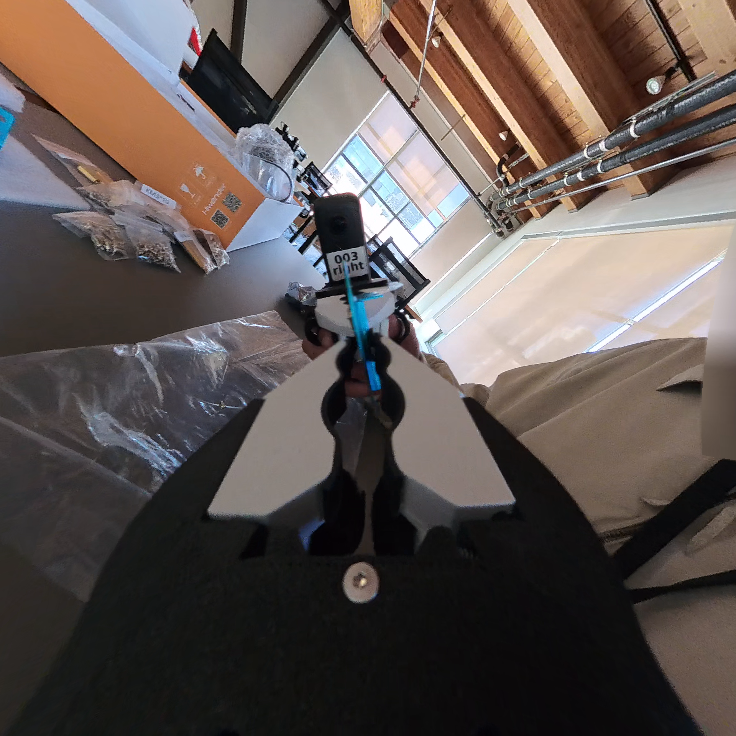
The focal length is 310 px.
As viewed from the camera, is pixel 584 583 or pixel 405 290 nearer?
pixel 584 583

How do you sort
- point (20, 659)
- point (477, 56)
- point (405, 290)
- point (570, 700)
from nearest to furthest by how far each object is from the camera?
1. point (570, 700)
2. point (20, 659)
3. point (405, 290)
4. point (477, 56)

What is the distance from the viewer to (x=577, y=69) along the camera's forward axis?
2.773 metres

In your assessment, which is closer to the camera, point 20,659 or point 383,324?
point 20,659

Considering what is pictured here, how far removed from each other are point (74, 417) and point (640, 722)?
0.182m

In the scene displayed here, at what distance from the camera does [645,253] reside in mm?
2683

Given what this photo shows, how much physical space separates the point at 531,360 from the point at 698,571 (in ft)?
9.917

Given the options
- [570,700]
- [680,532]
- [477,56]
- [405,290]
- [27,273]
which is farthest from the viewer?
[477,56]

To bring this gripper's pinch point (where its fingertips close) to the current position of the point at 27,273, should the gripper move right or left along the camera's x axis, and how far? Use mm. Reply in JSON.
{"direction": "left", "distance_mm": 184}

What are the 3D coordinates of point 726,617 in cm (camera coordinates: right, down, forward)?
(18.4, 12.8, 15.8)

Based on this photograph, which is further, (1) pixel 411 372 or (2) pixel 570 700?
(1) pixel 411 372

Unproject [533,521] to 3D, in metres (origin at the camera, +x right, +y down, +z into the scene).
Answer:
(0.034, 0.031, 0.063)

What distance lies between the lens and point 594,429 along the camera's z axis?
27.6cm

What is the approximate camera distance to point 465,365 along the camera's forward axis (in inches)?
148.95

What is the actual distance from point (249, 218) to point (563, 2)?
13.431 ft

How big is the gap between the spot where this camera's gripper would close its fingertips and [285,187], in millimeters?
503

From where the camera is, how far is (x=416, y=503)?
6.9 cm

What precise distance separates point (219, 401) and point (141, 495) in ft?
0.269

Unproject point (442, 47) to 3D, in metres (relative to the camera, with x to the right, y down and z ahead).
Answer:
(1.037, -4.457, 4.297)

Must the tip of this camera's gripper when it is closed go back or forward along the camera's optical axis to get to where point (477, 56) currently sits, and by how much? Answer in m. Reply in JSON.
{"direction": "forward", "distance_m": 3.511}

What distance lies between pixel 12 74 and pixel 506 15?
4.950 m

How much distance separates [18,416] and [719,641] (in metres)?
0.327

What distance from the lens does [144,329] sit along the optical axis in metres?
0.205

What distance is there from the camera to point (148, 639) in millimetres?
44

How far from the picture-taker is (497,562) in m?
0.056

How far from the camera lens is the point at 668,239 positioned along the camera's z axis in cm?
259.8

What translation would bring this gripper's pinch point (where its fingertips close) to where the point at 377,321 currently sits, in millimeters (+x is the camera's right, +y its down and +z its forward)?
(6, -16, 48)
